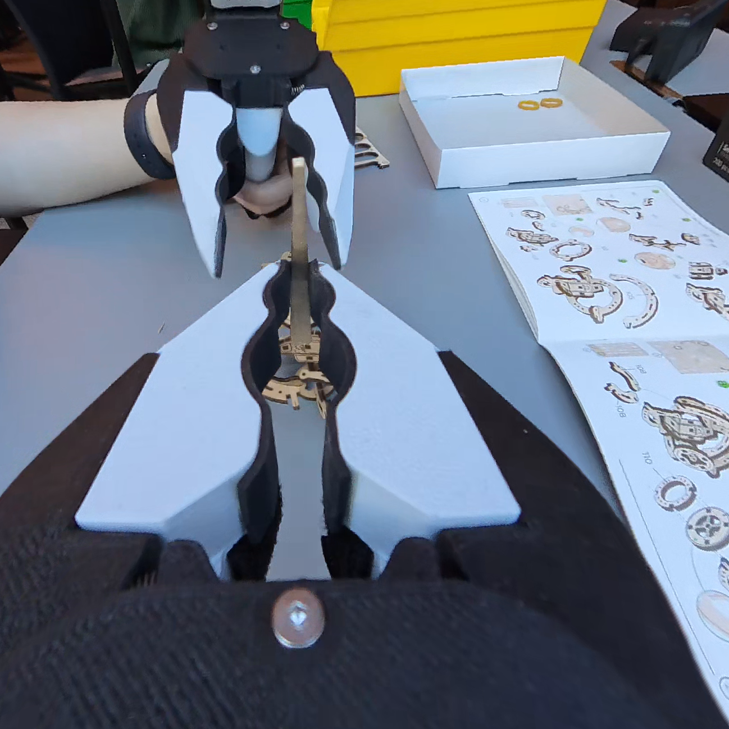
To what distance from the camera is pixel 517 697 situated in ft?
0.170

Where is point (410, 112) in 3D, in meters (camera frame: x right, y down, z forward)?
(0.041, -0.242, 0.410)

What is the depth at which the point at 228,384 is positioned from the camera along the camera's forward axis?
0.281ft

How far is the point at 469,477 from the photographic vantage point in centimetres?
7.6

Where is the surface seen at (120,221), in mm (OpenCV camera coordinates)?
(-196, -115, 325)

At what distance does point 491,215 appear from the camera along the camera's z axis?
33.0cm

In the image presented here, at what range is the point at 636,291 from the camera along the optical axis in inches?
10.58

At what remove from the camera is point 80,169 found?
12.24 inches

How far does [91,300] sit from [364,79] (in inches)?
14.72

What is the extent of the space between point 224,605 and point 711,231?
36.9 centimetres

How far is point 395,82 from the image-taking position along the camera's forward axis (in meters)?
0.469

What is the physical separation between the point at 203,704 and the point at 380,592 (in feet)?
0.069

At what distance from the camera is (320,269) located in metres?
0.122

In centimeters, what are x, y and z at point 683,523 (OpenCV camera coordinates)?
(11.7, 5.7, 19.9)

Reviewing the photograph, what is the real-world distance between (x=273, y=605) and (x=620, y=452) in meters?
0.194

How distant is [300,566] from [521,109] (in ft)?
1.514

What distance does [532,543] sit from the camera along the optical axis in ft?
0.225
